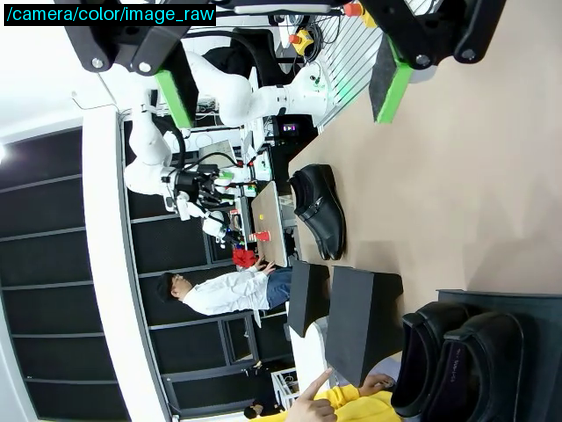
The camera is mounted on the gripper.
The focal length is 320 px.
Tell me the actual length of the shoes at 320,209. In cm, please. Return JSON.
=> {"answer_cm": 26.7}
